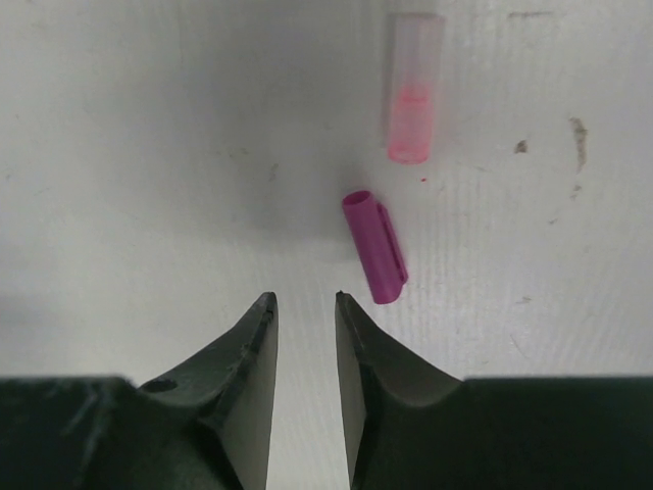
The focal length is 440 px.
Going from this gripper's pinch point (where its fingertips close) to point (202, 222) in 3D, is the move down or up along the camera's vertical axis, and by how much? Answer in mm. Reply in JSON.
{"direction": "up", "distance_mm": 28}

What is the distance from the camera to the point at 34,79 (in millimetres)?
140

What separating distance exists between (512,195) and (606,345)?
0.260 ft

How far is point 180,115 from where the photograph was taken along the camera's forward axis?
0.141 metres

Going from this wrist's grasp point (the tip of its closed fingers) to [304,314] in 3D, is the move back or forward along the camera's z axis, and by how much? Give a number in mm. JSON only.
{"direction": "forward", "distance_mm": 34}

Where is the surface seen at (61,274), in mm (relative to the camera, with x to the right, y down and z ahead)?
(-115, 13, 186)

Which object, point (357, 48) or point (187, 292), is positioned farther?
point (187, 292)

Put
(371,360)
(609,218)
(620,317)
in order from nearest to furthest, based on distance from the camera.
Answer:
(371,360)
(609,218)
(620,317)

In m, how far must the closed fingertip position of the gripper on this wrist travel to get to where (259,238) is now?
0.032

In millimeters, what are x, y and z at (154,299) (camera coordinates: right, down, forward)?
(-74, 24, 188)

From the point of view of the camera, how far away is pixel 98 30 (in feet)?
0.425

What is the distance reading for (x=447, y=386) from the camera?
0.073m

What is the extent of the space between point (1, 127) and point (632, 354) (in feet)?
0.819

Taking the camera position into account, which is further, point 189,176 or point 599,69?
point 189,176

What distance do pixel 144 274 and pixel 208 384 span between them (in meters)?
0.121

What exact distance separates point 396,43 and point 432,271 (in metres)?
0.079

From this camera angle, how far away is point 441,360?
0.616 feet

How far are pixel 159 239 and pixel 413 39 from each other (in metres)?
0.115

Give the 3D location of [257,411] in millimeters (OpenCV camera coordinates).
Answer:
(-14, 33, 87)

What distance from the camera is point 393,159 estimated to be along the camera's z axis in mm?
140

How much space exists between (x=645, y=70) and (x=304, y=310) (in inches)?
5.29

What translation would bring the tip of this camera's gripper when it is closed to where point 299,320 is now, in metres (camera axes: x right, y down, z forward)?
(-0.005, 0.012, 0.035)

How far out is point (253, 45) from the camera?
0.127 m

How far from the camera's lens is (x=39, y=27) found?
5.15 inches

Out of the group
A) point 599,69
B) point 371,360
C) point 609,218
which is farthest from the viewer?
point 609,218

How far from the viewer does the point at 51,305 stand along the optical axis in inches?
7.77

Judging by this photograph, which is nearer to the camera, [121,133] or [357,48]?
[357,48]
